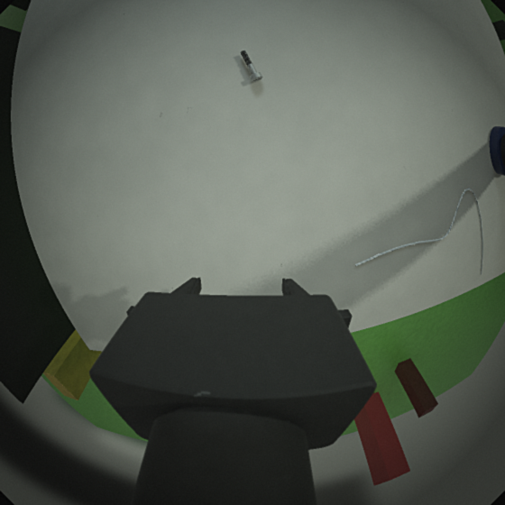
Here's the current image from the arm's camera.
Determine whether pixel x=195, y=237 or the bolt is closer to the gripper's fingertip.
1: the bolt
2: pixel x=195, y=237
2

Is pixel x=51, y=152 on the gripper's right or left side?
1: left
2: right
1

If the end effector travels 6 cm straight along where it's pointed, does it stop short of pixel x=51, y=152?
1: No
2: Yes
2

